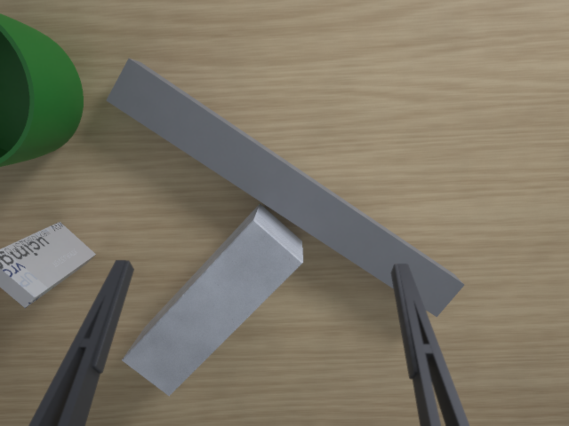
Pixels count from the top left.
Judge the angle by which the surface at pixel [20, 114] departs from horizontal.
0 degrees.

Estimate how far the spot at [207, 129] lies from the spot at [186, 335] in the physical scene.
14.3 centimeters.

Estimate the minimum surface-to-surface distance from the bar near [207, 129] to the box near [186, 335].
0.6 centimeters.

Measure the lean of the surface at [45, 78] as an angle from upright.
1 degree.

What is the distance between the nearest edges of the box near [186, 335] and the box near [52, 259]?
6.8 centimeters.

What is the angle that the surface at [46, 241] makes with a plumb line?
0 degrees.

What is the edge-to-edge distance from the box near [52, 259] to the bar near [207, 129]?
10.5 centimeters.

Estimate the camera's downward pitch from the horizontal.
76 degrees.

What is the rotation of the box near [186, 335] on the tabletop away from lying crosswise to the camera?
47 degrees.

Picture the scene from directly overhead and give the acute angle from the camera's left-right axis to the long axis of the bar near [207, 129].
34 degrees.

